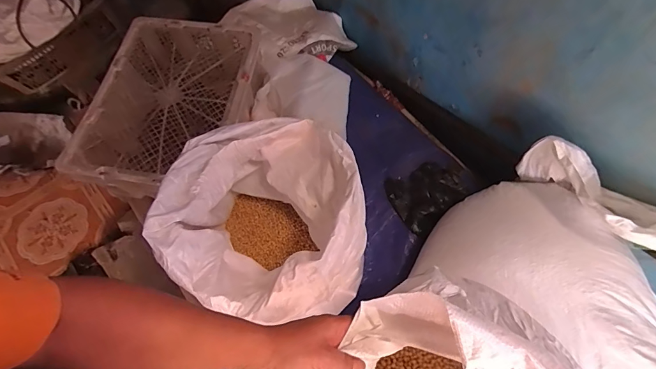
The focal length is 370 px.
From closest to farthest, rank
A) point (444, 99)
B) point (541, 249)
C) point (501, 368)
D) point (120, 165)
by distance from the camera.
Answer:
point (501, 368)
point (541, 249)
point (120, 165)
point (444, 99)

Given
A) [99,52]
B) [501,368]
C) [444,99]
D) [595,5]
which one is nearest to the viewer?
[501,368]

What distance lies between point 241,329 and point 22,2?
4.321 ft

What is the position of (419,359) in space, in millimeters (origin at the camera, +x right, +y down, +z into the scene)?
(132, 253, 529)

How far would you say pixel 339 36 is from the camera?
1.128m

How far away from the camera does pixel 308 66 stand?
1.063 metres

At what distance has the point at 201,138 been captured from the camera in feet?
2.289

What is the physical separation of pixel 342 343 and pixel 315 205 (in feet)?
1.125

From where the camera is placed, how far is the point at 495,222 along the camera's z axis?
74.3 cm

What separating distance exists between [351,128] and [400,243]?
0.351 m

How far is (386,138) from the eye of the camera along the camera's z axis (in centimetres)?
102.5

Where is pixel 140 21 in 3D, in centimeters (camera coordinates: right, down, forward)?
(-49.4, -42.8, 96.3)

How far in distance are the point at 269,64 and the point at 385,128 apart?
391 mm

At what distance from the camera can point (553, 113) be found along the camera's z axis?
77.5cm

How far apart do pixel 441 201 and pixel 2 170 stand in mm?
1799

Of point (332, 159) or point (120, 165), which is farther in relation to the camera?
point (120, 165)

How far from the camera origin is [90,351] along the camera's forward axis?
0.346 m

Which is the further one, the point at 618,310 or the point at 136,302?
the point at 618,310

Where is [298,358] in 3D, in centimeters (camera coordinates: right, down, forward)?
(-3.1, 18.4, 38.9)

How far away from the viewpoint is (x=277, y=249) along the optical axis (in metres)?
0.852

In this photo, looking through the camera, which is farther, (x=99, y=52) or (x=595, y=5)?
(x=99, y=52)

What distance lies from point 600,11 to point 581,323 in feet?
1.712

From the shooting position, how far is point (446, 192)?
0.929 m
